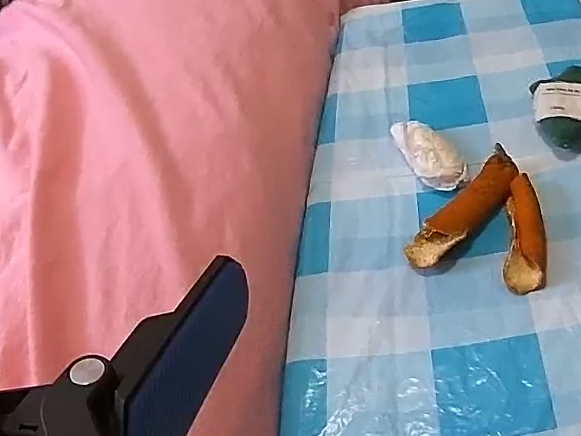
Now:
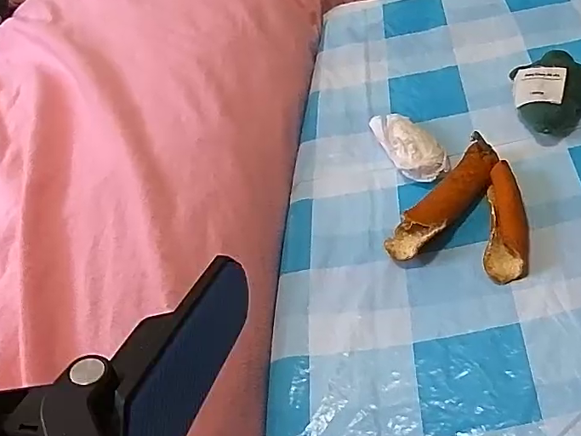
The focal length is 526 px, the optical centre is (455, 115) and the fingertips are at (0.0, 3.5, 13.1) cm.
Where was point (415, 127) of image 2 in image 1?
[435, 135]
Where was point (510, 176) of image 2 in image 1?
[530, 189]
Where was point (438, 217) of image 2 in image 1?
[459, 226]
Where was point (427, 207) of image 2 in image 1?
[448, 216]
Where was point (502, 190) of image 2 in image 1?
[522, 202]
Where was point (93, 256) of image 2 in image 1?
[105, 249]
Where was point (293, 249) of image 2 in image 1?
[310, 251]
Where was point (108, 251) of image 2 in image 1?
[121, 245]
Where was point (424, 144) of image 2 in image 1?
[445, 153]
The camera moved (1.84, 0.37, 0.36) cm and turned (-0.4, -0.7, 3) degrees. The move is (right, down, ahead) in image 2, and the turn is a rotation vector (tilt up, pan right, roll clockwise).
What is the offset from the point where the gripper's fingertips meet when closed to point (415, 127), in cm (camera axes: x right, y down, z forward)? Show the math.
Same point in image 1: (435, 135)
Lens distortion: small
Corrected for the turn = (435, 135) rotated by (0.4, 0.7, -3) degrees = (442, 132)
Disparity in x = 442 - 415 = 27 px
Pixels from centre = 442 - 455 = -13 px
Depth = (focal length * move right - pixels from centre * move ahead) / disparity = (526 * 1.84 - (-13) * 0.36) / 27 = (967.84 - (-4.68)) / 27 = 972.52 / 27 = 36.0 cm
Right of the camera = (x - centre x) * depth / focal length = (415 - 455) * 36.0 / 526 = -2.7 cm
Down from the camera = (y - centre y) * depth / focal length = (127 - 115) * 36.0 / 526 = 0.8 cm
Offset = (right, down, depth) - fingertips = (-2.7, 0.8, 36.0) - (0.0, 3.5, 13.1) = (-2.7, -2.7, 22.9) cm
Between the fingers? no
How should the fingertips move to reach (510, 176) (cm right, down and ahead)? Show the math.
Same point in image 1: (530, 189)
Lens distortion: small
Corrected for the turn = (530, 189) rotated by (0.4, 0.7, -3) degrees = (540, 181)
Disparity in x = 540 - 510 = 30 px
Pixels from centre = 540 - 455 = 85 px
Depth = (focal length * move right - pixels from centre * move ahead) / disparity = (526 * 1.84 - 85 * 0.36) / 30 = (967.84 - 30.6) / 30 = 937.24 / 30 = 31.2 cm
Right of the camera = (x - centre x) * depth / focal length = (510 - 455) * 31.2 / 526 = 3.3 cm
Down from the camera = (y - centre y) * depth / focal length = (176 - 115) * 31.2 / 526 = 3.6 cm
Offset = (right, down, depth) - fingertips = (3.3, 3.6, 31.2) - (0.0, 3.5, 13.1) = (3.3, 0.1, 18.1) cm
Between the fingers? no
